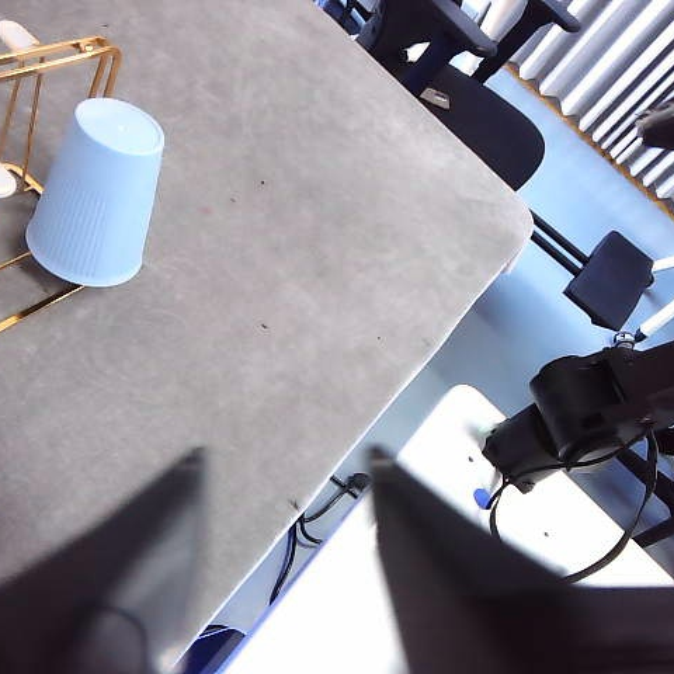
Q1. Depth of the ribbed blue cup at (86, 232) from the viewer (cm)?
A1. 42.8 cm

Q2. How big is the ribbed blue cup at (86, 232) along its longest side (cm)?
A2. 12.7 cm

